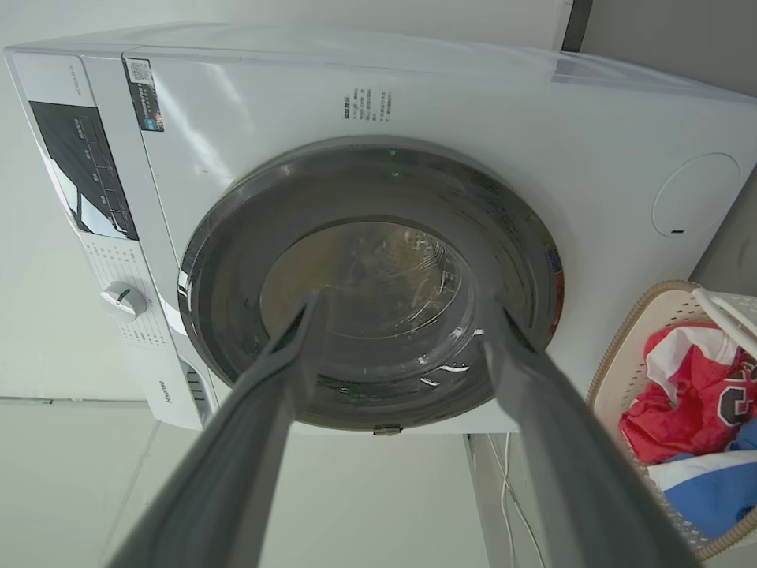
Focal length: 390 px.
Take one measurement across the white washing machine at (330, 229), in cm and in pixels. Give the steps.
Actual size: about 82.4 cm
Edges: (70, 222), (709, 241)
Size in the image = sqrt((709 - 70)^2 + (241 - 222)^2) = 639 px
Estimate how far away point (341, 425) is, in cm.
64.5
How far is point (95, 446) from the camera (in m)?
1.364
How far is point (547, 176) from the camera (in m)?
0.444
